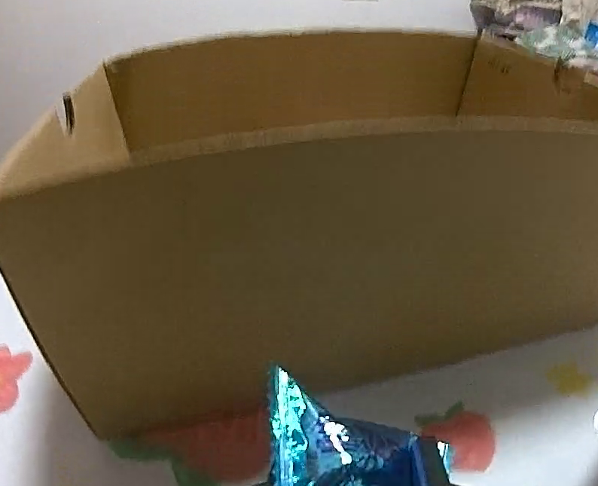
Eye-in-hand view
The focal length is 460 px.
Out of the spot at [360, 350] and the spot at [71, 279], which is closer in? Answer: The spot at [71, 279]
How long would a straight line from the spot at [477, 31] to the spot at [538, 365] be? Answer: Roughly 2254 mm
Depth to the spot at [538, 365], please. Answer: Roughly 205 mm
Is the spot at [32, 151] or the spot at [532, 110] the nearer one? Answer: The spot at [32, 151]
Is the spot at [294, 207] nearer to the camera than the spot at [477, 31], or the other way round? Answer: The spot at [294, 207]
